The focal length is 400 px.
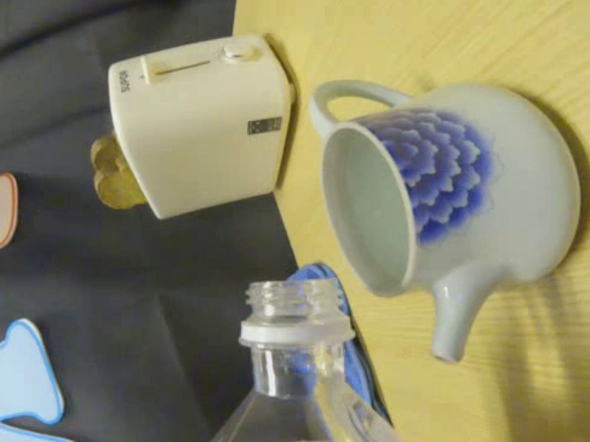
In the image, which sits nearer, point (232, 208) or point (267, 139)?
point (267, 139)

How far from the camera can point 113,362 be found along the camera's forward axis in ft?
1.39

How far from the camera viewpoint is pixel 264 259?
0.52 meters

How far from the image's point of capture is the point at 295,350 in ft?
0.33

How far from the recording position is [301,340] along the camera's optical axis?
0.10m

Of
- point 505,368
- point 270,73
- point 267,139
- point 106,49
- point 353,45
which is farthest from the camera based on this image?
point 106,49

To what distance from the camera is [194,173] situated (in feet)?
1.25

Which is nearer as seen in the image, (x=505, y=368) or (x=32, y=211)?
(x=505, y=368)

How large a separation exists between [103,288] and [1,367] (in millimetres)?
206

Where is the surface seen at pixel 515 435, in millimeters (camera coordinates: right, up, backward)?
(116, -117, -145)

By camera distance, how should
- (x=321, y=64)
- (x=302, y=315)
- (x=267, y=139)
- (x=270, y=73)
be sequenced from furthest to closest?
(x=267, y=139) > (x=270, y=73) > (x=321, y=64) > (x=302, y=315)

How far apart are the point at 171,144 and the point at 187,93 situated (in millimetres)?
53

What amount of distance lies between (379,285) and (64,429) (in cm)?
50.7

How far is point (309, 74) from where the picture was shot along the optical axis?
0.938 feet

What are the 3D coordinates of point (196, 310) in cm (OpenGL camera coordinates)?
(-12.7, -12.7, -47.1)

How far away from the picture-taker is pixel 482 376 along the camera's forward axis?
0.17 m

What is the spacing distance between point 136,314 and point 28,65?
560mm

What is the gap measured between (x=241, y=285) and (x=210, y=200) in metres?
0.13

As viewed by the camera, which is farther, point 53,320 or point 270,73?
point 53,320

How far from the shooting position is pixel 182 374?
1.423 feet

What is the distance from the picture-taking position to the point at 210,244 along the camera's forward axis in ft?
1.66

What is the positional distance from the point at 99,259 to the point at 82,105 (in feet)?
1.03

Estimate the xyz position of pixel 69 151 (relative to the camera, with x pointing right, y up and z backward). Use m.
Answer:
(-0.347, 0.142, -0.530)
